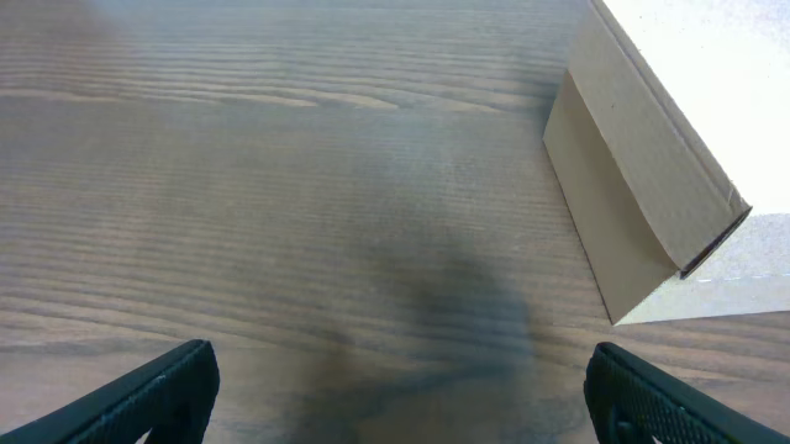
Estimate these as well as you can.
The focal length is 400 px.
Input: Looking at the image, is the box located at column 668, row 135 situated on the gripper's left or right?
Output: From what I can see, right.
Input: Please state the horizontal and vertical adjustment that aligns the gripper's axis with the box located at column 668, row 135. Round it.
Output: It's 10cm right and 4cm up in the gripper's frame.
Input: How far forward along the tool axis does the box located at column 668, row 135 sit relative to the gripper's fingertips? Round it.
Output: About 7cm.
